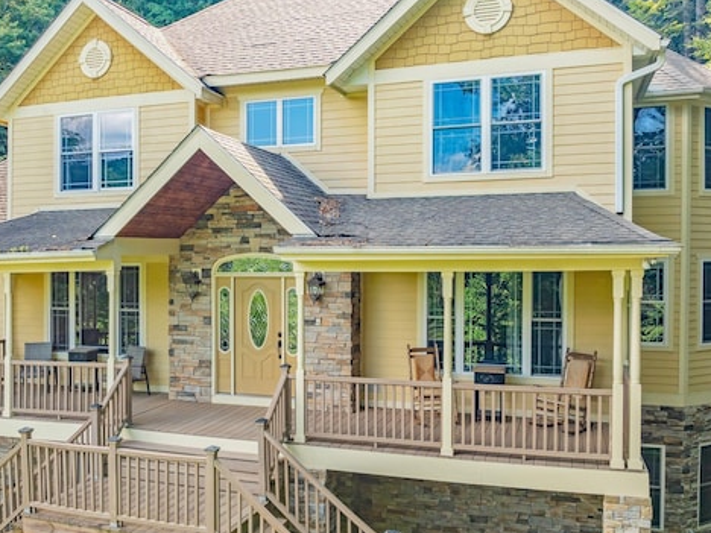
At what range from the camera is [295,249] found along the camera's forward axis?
27.4 ft

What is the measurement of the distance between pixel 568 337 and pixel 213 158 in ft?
19.8

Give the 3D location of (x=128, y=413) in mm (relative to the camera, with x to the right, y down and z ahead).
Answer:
(-3531, 2287, 9378)

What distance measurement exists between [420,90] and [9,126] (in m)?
8.57

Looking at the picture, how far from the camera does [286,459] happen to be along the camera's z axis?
25.2 feet

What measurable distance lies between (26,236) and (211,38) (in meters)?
5.50

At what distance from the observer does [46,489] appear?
763 centimetres

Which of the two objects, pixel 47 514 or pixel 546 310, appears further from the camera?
pixel 546 310

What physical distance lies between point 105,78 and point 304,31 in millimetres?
4034

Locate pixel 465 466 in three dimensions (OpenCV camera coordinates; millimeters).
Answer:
(1385, 2542, 7943)

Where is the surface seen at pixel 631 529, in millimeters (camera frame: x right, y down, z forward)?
(3232, 3093, 7508)

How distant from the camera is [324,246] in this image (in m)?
8.28

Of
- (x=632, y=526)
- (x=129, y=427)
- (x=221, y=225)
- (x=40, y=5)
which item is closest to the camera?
(x=632, y=526)

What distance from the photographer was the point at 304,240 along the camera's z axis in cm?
851

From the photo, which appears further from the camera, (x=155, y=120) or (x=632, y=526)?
(x=155, y=120)

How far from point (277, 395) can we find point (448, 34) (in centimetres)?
630

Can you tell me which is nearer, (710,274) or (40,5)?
(710,274)

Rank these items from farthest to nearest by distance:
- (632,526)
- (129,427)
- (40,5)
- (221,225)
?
1. (40,5)
2. (221,225)
3. (129,427)
4. (632,526)

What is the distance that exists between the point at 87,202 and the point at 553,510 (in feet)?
33.1

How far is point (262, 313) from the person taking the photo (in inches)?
435

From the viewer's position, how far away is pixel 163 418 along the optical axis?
9.93m

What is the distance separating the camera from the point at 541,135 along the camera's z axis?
976 cm

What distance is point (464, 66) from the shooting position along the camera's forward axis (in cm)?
998
